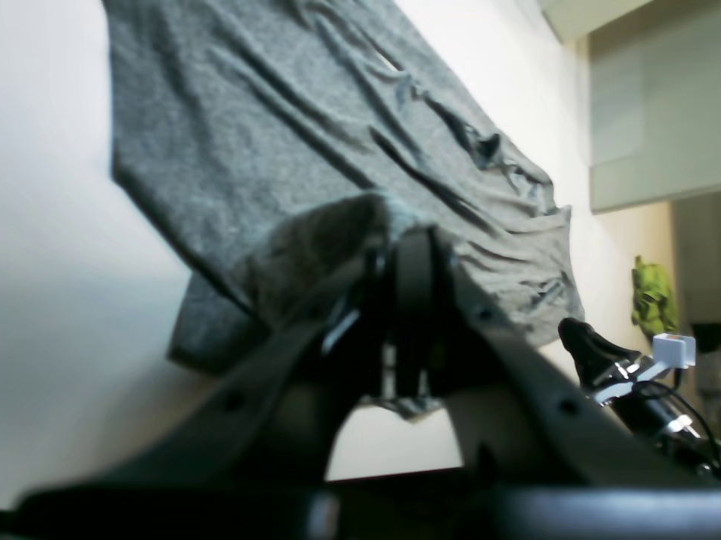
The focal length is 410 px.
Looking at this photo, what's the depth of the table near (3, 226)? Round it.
about 22 centimetres
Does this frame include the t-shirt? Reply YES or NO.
YES
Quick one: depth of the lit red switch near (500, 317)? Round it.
not in frame
